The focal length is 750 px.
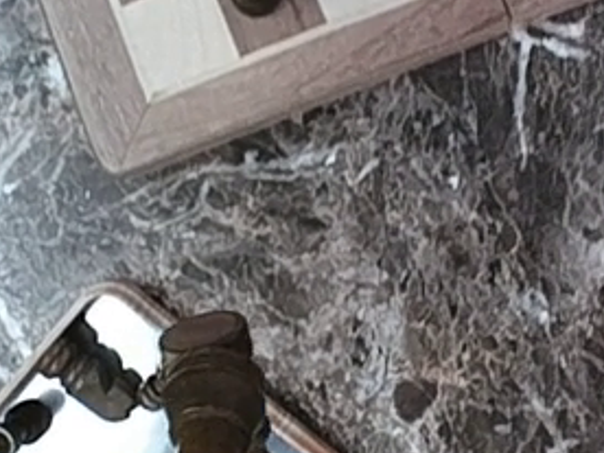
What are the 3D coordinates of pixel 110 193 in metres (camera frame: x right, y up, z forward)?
(-0.068, 0.011, 0.260)

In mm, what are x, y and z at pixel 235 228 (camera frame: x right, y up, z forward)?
(-23, -1, 262)

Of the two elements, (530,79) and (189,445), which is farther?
(530,79)

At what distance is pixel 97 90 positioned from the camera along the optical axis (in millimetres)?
234

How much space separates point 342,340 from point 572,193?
0.325ft

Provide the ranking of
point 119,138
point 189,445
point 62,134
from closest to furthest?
point 189,445, point 119,138, point 62,134

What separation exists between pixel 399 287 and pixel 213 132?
86mm

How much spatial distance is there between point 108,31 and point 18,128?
2.18 inches

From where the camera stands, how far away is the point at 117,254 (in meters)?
0.262

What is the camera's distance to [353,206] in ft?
0.862

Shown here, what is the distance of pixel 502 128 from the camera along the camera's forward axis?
0.262 m

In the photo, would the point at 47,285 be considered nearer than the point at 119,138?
No

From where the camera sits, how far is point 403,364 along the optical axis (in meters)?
0.267

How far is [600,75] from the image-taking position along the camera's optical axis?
0.262m

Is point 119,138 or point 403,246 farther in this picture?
point 403,246

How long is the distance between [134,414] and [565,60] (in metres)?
0.204

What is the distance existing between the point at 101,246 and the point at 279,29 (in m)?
0.099

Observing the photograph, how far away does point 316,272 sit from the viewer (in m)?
0.264

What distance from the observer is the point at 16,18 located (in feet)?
0.836

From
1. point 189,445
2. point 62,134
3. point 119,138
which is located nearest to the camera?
point 189,445

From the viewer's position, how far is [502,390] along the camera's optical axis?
0.881ft

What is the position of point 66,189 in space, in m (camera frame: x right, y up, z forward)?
(-0.084, 0.013, 0.260)

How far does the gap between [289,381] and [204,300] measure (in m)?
0.042
